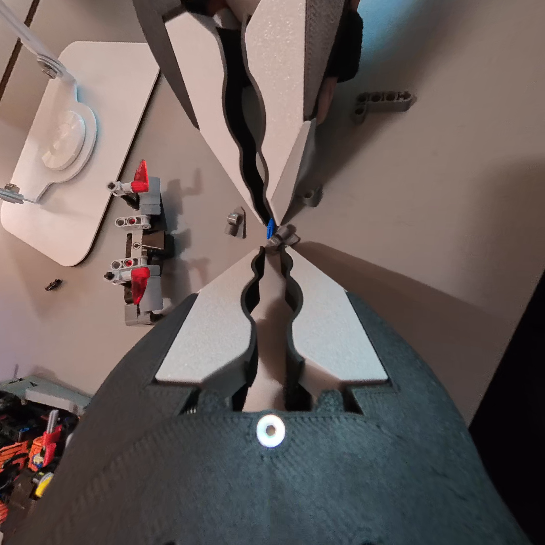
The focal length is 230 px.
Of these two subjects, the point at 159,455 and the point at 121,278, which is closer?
the point at 159,455

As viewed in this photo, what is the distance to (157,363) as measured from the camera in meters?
0.07

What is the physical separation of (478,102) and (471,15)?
0.182 ft

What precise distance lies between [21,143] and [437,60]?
1.394 ft

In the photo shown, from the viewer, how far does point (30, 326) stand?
231mm

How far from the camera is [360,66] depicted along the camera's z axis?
0.15 meters

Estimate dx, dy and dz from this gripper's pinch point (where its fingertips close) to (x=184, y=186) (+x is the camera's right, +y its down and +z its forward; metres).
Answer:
(-0.073, -0.055, 0.036)

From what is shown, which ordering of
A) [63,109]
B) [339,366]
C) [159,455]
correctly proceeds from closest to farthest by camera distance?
[159,455] → [339,366] → [63,109]

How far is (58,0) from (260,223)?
420mm

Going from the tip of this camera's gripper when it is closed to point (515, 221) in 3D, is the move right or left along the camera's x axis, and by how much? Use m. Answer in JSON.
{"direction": "right", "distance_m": 0.123}

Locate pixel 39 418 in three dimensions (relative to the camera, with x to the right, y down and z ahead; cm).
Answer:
(-20.0, 12.5, 19.6)

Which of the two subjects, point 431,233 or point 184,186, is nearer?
point 431,233

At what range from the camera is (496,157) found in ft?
0.40

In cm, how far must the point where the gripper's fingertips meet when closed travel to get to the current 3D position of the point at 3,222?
33.0

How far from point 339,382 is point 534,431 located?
117 mm

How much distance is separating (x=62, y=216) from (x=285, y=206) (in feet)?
0.77

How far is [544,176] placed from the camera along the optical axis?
4.47 inches

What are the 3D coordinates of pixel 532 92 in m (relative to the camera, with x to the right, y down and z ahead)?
(0.135, -0.094, 0.119)

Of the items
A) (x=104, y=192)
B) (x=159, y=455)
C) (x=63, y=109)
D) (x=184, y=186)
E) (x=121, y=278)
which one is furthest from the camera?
(x=63, y=109)

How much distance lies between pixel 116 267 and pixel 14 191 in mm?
177

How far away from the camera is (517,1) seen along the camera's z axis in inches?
4.95

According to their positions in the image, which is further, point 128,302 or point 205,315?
point 128,302

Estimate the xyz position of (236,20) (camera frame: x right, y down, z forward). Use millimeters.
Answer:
(-16, -117, 106)

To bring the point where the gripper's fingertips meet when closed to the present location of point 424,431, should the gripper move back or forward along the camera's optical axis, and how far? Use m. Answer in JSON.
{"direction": "back", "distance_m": 0.099}

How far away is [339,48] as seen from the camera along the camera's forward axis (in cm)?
10.0

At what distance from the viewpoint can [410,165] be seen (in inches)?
5.30

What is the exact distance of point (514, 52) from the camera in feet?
0.41
